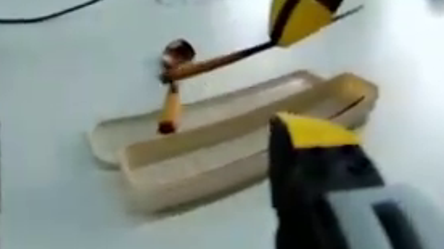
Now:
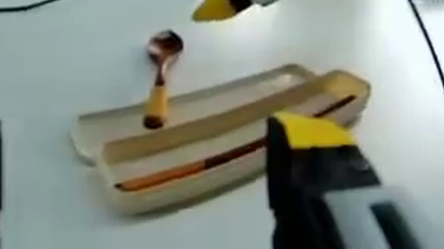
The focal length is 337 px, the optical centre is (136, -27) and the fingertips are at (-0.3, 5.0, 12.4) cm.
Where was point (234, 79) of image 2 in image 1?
[246, 85]
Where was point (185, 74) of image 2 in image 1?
[198, 82]
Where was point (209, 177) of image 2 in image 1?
[222, 177]
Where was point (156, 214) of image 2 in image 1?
[170, 214]
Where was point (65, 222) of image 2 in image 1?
[83, 222]
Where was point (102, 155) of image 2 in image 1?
[121, 158]
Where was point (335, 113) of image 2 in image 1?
[343, 115]
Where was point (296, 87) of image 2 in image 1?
[306, 91]
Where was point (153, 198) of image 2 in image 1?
[167, 198]
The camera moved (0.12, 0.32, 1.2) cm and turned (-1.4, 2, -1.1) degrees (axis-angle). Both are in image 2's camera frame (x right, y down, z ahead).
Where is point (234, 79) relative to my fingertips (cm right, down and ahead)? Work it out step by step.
In image 1: (246, 85)
Lens distortion: too large to triangulate
Estimated depth ≈ 29.8 cm
Right of the camera ≈ 9.2 cm
Down from the camera ≈ 10.0 cm
From the fingertips = (right, down, depth) - fingertips = (9.2, 10.0, 29.8) - (-0.3, 5.0, 12.4) = (9.5, 5.0, 17.4) cm
Between the fingers? no
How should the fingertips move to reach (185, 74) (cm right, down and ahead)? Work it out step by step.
In image 1: (198, 82)
Lens distortion: small
With the camera's turn undone = (198, 82) rotated by (1.4, -2, 1.1) degrees = (183, 73)
Disparity in x = 183 - 185 = -2 px, too small to triangulate
Estimated depth ≈ 32.4 cm
Right of the camera ≈ 4.9 cm
Down from the camera ≈ 10.1 cm
From the fingertips = (right, down, depth) - fingertips = (4.9, 10.1, 32.4) - (-0.3, 5.0, 12.4) = (5.2, 5.1, 20.0) cm
Between the fingers? no
